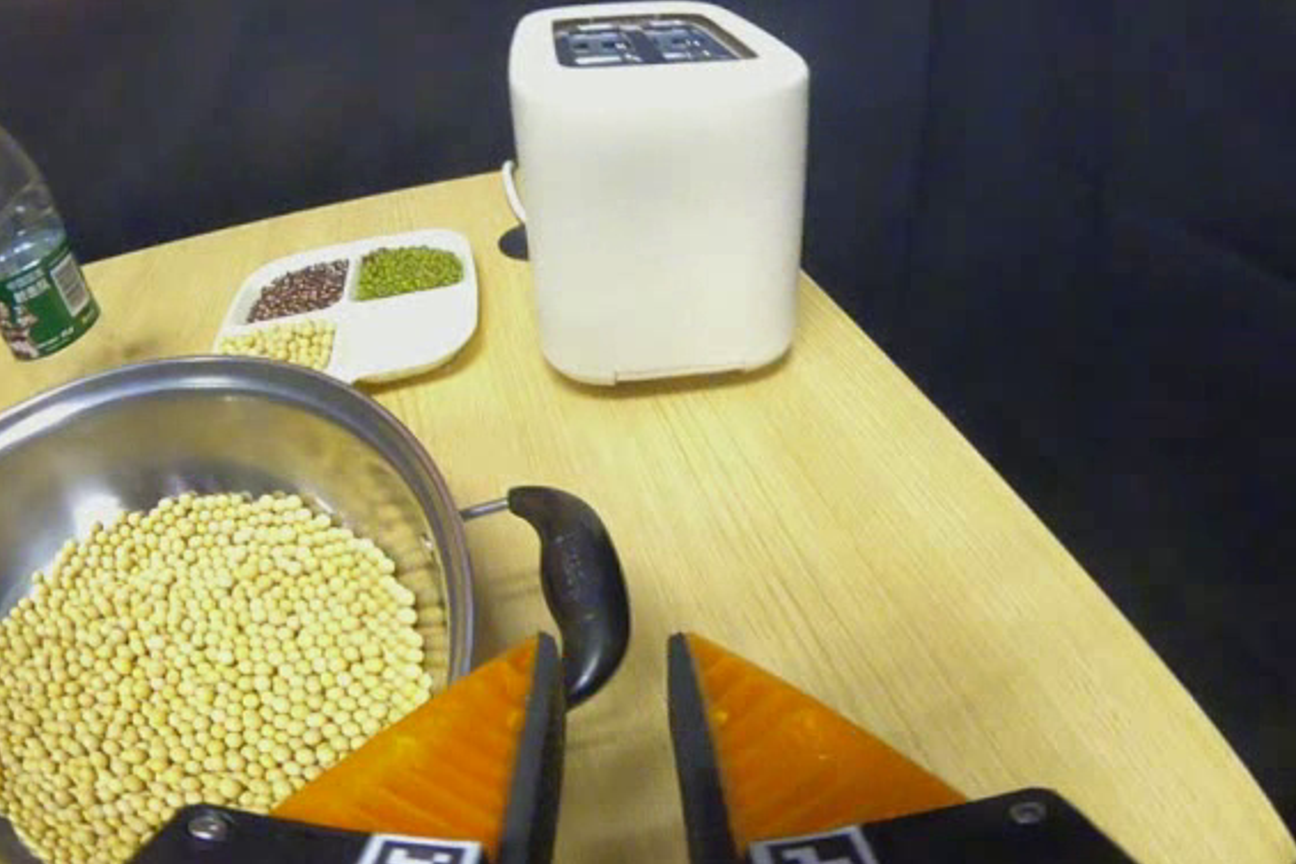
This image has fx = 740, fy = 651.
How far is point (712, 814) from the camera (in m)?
0.079
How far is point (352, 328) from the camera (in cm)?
35.7
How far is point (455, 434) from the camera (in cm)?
30.1
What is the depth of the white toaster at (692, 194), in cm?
27.2
